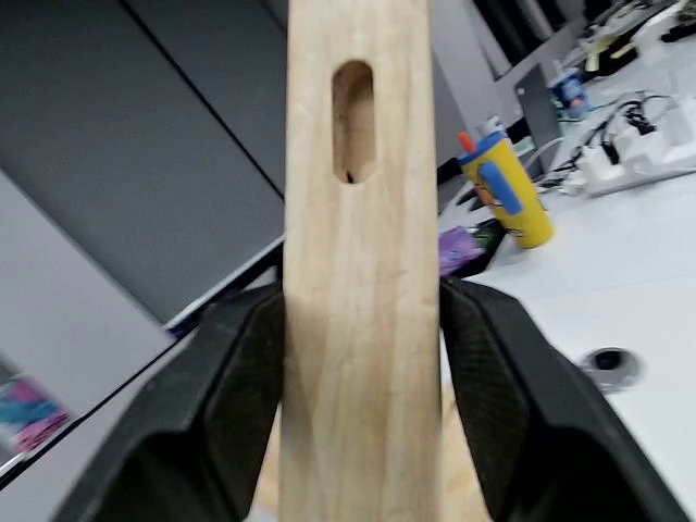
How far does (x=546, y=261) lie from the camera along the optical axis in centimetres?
54.2

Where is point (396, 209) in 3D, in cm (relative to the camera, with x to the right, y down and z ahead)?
(1.1, -1.7, 8.4)

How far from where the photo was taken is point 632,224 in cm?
48.0

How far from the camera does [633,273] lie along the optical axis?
399 mm

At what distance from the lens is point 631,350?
314mm

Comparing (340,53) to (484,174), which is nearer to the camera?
(340,53)

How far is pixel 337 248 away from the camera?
84 millimetres

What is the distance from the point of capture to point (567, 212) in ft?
2.11

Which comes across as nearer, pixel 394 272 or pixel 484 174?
pixel 394 272

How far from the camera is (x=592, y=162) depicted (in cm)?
58.2

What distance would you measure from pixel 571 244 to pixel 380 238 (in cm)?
57.7

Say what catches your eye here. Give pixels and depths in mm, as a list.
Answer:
- slotted leg [364, 272]: 83 mm

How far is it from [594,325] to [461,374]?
0.38m

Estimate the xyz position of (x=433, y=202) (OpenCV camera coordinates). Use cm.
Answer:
(2.1, -1.9, 8.5)

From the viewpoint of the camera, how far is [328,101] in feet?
0.29

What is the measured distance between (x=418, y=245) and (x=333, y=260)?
0.02 metres

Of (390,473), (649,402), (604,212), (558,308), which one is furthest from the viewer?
(604,212)

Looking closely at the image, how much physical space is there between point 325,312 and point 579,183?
2.497 ft
